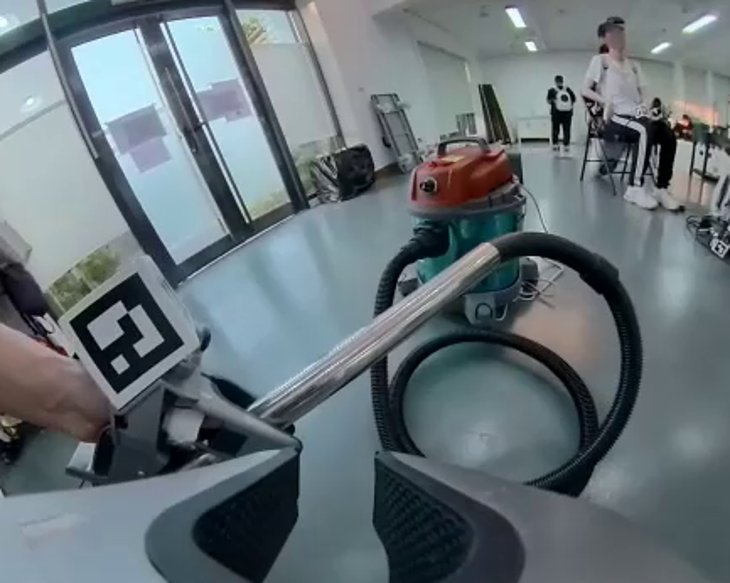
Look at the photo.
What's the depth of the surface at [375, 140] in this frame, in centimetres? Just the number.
326.2

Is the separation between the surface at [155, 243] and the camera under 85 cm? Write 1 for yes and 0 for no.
0

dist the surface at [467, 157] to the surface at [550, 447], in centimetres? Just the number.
65.1

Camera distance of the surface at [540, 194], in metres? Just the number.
1.625

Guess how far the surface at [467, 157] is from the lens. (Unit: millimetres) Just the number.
571

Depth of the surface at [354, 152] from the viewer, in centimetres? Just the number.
269.7

